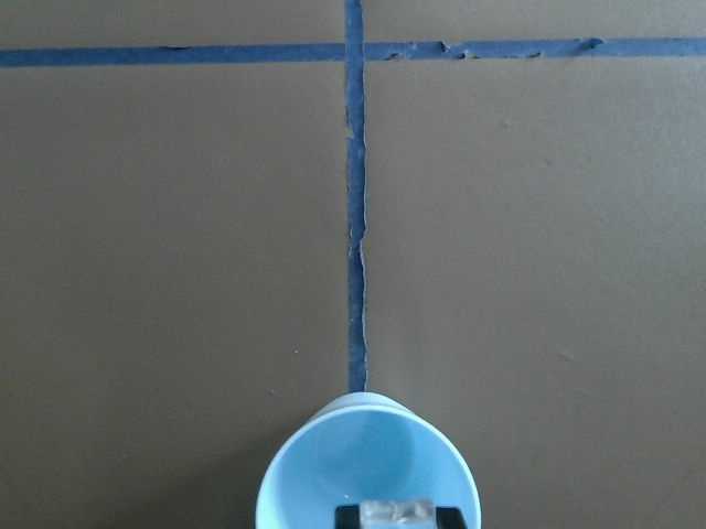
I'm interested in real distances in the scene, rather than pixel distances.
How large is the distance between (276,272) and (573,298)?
0.154m

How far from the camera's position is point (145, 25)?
274mm

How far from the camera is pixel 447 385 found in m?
0.260

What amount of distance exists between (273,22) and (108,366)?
7.89 inches

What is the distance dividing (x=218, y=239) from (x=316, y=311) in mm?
63

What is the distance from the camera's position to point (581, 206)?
266 millimetres

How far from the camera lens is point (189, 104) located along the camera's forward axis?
0.888 ft

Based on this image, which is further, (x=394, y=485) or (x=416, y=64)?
(x=416, y=64)

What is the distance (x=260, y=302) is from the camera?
0.865ft

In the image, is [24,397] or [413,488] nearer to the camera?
[413,488]

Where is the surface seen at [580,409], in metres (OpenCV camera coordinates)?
(0.115, 0.075, 0.259)

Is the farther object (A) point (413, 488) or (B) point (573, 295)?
(B) point (573, 295)

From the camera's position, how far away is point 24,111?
0.271 m

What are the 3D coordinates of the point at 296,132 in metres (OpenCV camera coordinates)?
(-0.031, -0.069, 0.269)

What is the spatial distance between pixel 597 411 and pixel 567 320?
48mm

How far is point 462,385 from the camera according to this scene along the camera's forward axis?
26.0 cm

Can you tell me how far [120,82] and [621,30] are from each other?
0.269 metres

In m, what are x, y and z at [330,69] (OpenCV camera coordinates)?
(-0.013, -0.103, 0.271)

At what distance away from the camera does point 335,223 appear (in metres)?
0.266

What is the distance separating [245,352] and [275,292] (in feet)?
0.112

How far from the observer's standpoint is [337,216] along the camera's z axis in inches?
10.48
